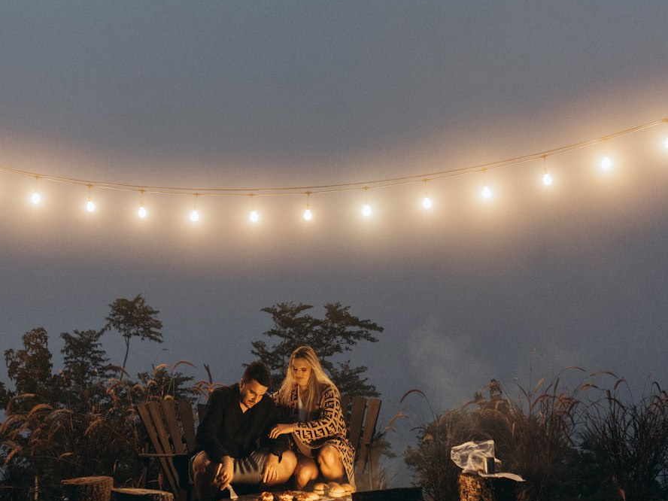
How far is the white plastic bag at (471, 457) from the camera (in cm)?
430.5
